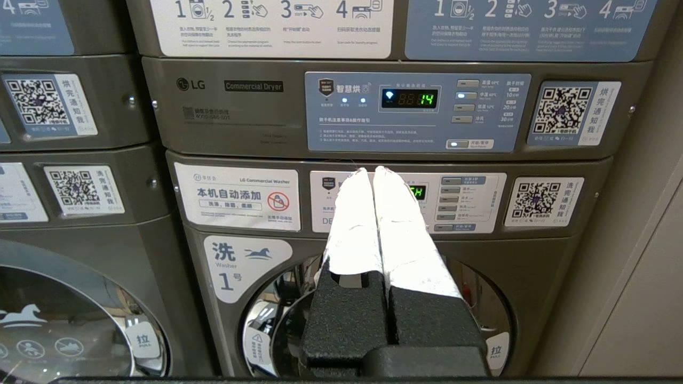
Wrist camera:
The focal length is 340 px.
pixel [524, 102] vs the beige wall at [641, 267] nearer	pixel [524, 102]
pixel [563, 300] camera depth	67.8 centimeters
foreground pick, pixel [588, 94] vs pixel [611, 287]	pixel [588, 94]
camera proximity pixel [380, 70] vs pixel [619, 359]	pixel [380, 70]
